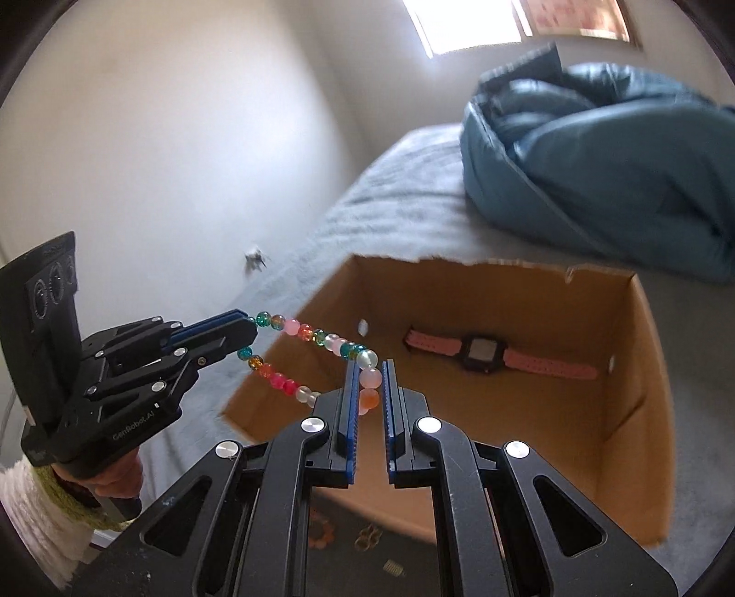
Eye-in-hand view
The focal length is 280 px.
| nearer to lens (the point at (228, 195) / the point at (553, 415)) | The point at (553, 415) |
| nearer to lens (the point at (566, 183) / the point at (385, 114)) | The point at (566, 183) |
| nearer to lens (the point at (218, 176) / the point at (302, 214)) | The point at (218, 176) |
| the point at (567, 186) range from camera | 321mm |
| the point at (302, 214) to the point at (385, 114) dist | 934mm |
